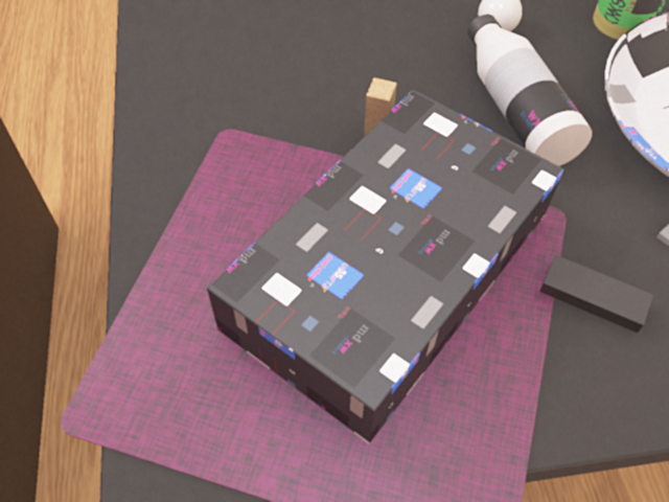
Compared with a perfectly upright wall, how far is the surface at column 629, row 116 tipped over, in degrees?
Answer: 63°
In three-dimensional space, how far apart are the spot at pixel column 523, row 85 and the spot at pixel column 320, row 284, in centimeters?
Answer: 27.6 centimetres
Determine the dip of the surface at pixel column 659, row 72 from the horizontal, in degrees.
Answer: 0°
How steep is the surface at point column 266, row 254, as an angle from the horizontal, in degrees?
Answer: 0°
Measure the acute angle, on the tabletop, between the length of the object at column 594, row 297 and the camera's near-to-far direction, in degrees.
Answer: 63°
